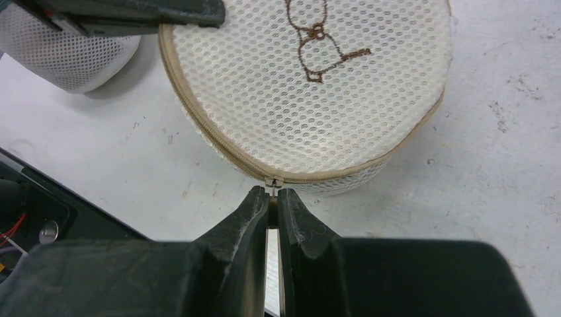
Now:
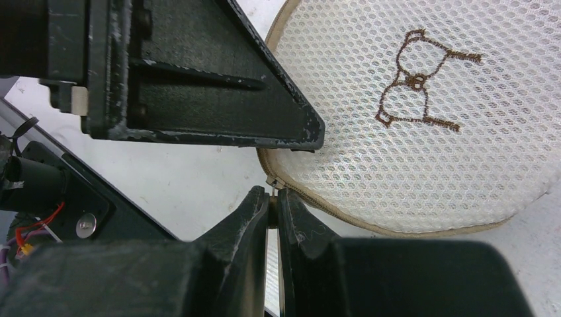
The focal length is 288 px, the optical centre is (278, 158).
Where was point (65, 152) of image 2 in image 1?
[24, 167]
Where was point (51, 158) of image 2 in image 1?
[11, 173]
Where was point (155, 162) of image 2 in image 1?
[112, 163]
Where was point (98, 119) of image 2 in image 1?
moved
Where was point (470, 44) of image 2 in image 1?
out of view
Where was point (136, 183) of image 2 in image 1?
[95, 186]
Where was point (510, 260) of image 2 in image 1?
[441, 202]
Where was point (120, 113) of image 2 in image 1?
moved
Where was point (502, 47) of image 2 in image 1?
out of view
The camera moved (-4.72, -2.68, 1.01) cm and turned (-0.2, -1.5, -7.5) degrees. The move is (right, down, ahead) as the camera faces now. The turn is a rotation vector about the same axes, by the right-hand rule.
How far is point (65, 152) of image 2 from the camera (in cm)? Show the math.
Match in image 1: (24, 167)
Lens distortion: small
With the camera's turn undone = (24, 167) rotated by (0.2, 1.5, 7.5) degrees = (38, 134)
Shift in x = 38 − 65 = -27 px
Pixels from centre = 38 − 278 = -240 px
Depth = (focal length × move right − pixels from centre × move ahead) ÷ shift = (288 × (-4.72) − (-240) × 1.01) ÷ (-27) = (-1359.36 − (-242.4)) ÷ (-27) = -1116.96 ÷ (-27) = 41.4 cm
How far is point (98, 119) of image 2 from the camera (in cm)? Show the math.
Match in image 1: it moved, so can't triangulate
Depth by eye ≈ 8.4 cm
